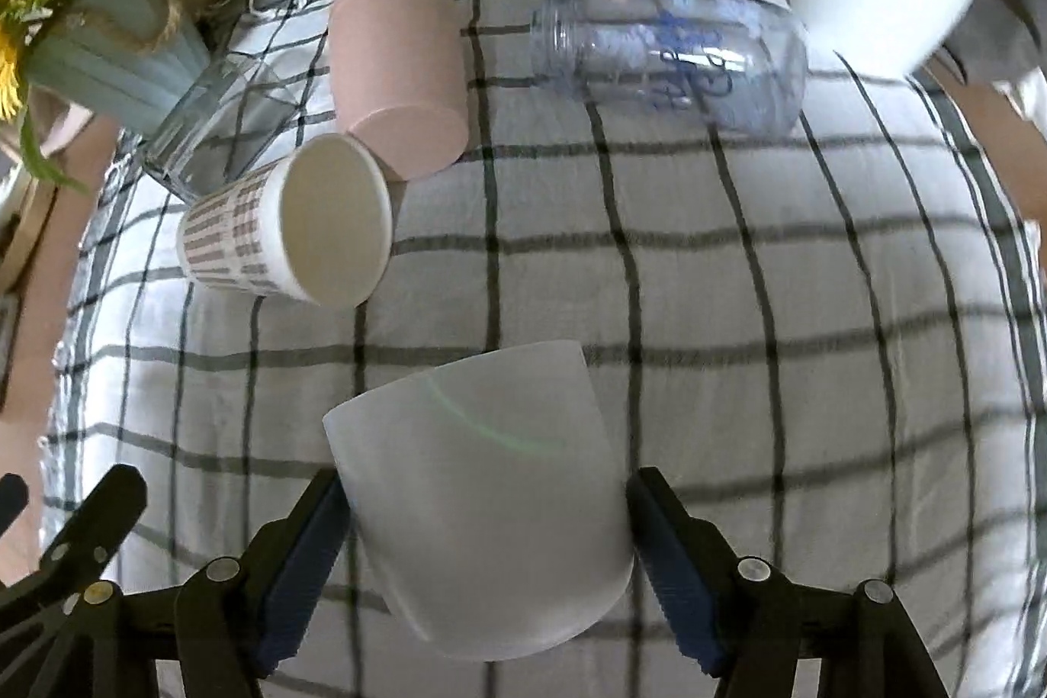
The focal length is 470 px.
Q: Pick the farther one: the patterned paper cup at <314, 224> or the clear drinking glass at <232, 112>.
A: The clear drinking glass, by depth.
